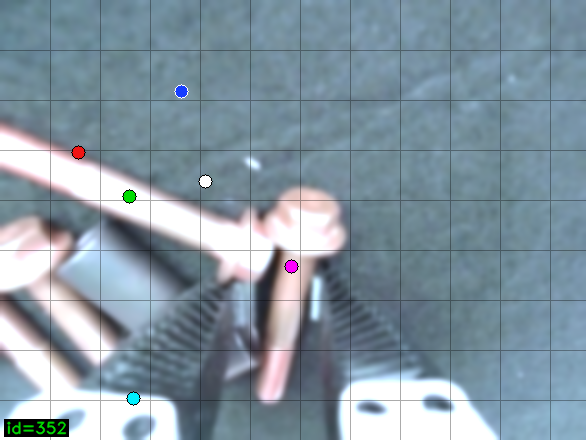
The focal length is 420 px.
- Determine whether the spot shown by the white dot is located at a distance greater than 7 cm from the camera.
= Yep
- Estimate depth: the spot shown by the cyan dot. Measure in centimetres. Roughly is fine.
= 8
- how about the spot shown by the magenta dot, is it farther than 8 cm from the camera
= Yep
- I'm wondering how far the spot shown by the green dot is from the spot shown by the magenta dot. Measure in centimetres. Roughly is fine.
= 5
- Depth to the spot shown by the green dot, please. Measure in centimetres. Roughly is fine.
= 12
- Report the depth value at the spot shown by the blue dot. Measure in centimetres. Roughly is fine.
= 12
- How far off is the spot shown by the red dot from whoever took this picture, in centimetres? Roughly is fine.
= 13
